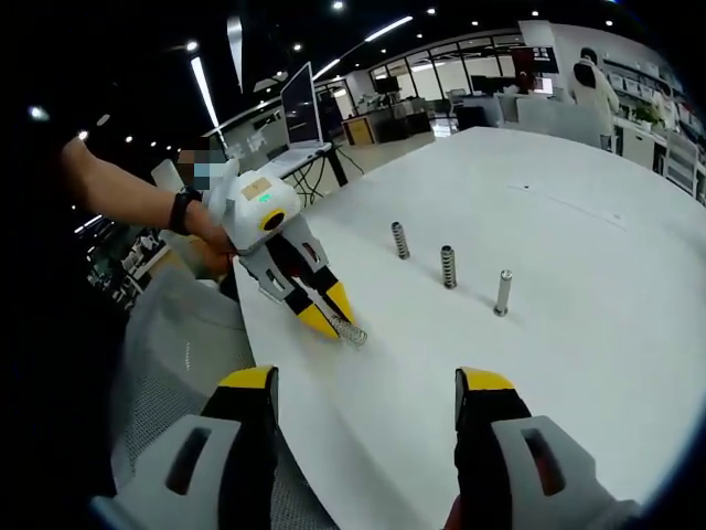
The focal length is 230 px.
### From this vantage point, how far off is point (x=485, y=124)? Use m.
3.319 m

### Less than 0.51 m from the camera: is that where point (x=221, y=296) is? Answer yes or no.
yes

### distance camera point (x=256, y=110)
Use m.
4.389 m

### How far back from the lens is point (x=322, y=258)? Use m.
0.247 m

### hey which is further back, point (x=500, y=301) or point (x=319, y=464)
point (x=500, y=301)

